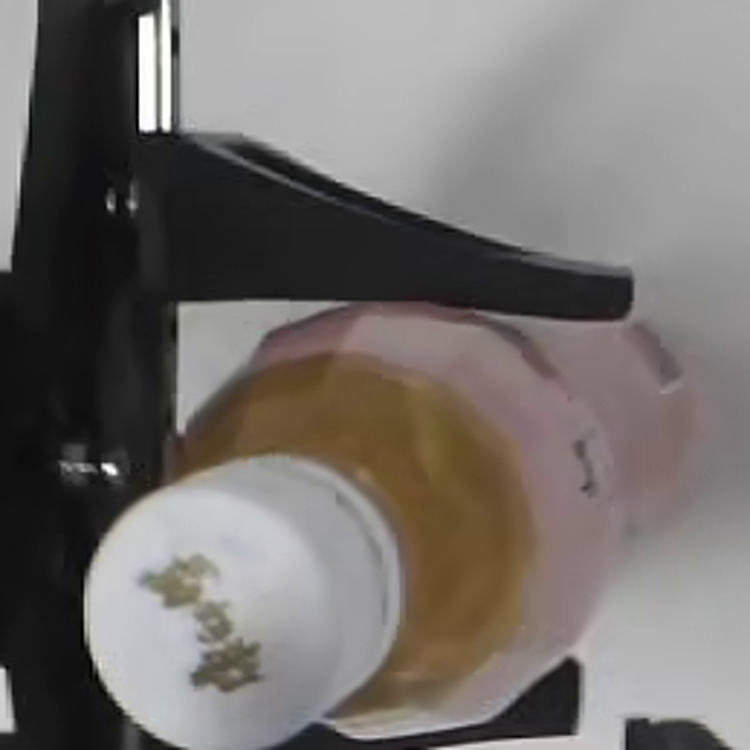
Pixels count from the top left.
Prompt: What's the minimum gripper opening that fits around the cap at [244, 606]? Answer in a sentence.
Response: The cap at [244, 606] is approximately 3 centimeters in width.

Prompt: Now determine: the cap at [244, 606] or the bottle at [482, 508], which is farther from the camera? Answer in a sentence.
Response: Between the bottle at [482, 508] and the cap at [244, 606], the one that lies farther from the camera is the bottle.

